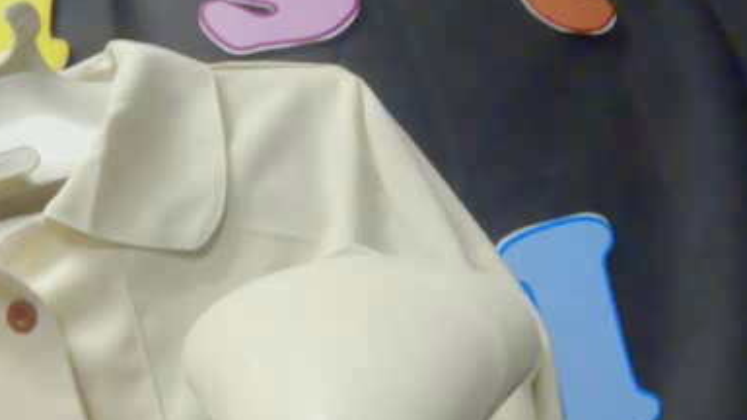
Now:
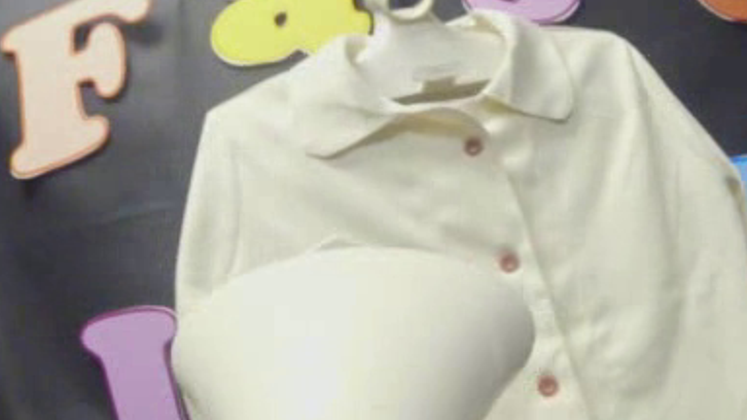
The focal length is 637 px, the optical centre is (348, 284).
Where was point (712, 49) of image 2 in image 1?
[536, 72]
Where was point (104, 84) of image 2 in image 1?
out of view
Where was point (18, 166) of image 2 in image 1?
out of view
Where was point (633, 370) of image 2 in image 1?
out of view
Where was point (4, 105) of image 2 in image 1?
out of view
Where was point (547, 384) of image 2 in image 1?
out of view
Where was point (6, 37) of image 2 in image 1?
out of view
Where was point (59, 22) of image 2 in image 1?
out of view
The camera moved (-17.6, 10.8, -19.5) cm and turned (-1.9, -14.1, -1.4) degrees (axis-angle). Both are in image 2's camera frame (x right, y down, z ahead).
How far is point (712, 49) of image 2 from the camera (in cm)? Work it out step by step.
Match in image 1: (536, 72)
Lens distortion: too large to triangulate
Depth ≈ 83.8 cm
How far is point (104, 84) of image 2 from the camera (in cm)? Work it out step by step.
Match in image 1: out of view, so can't triangulate
Depth ≈ 82.1 cm
